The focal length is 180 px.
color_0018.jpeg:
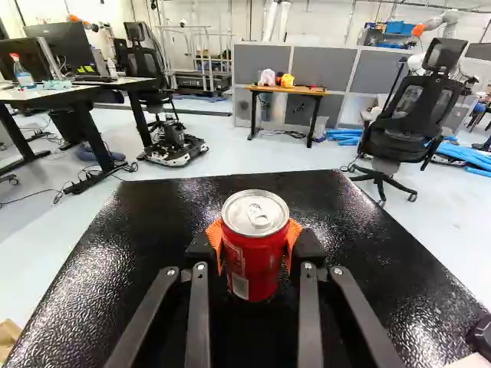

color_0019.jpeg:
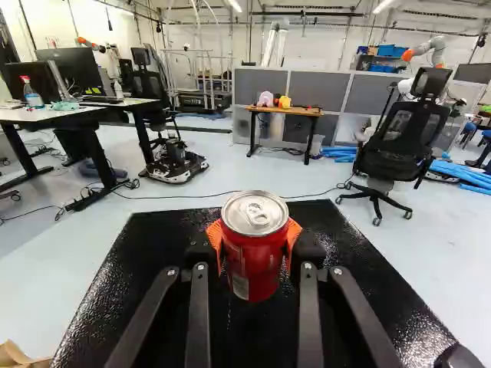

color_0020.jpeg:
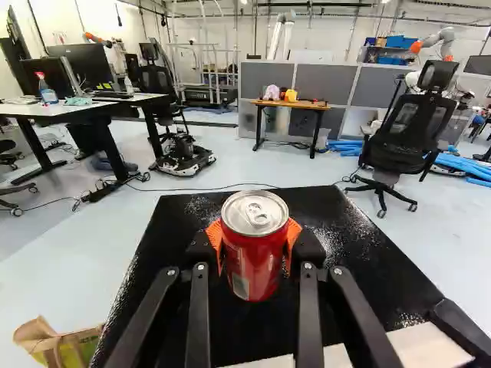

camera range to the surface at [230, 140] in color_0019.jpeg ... 347 cm
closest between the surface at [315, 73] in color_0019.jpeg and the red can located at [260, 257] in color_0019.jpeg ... The red can located at [260, 257] in color_0019.jpeg
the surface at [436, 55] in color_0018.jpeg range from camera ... 105 cm
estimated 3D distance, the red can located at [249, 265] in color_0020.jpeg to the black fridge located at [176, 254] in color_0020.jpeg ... 20 cm
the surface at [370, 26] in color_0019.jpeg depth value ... 542 cm
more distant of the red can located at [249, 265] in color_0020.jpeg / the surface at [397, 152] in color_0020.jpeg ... The surface at [397, 152] in color_0020.jpeg
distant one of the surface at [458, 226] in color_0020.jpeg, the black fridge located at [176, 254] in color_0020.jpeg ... The surface at [458, 226] in color_0020.jpeg
